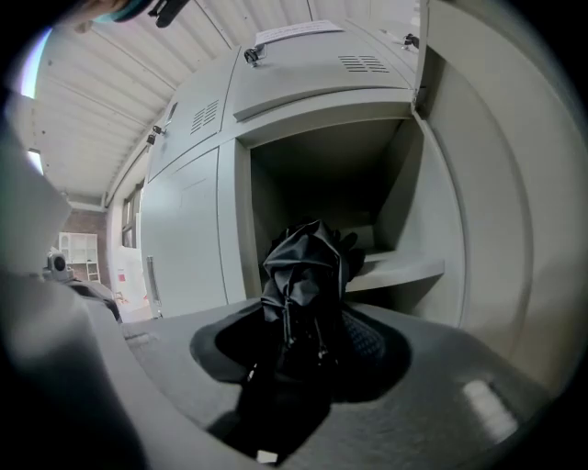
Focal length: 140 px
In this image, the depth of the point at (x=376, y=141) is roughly 24 centimetres.
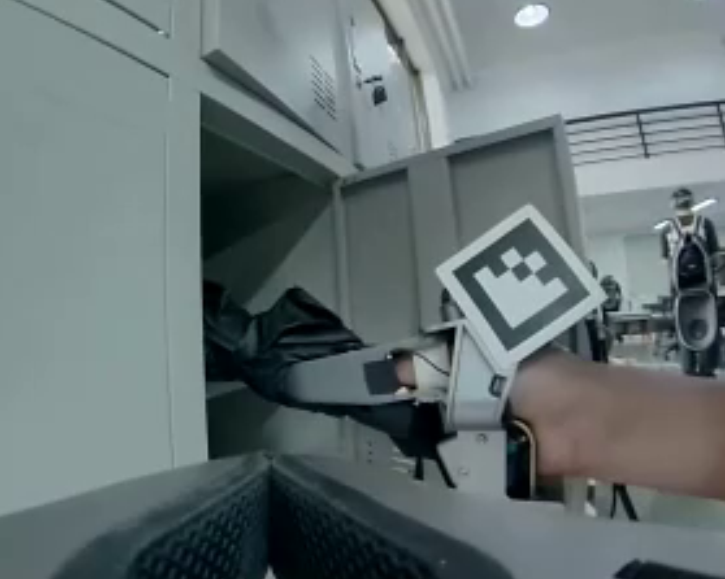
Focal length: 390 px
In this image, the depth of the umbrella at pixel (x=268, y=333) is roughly 28 centimetres.
